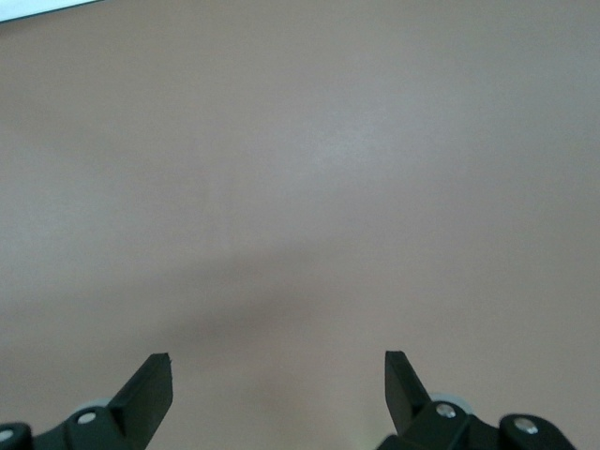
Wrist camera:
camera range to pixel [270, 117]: 62.9 cm
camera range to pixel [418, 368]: 67.6 cm
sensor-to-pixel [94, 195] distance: 64.9 cm
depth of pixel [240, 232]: 65.3 cm
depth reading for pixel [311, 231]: 65.0 cm
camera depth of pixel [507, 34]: 60.8 cm
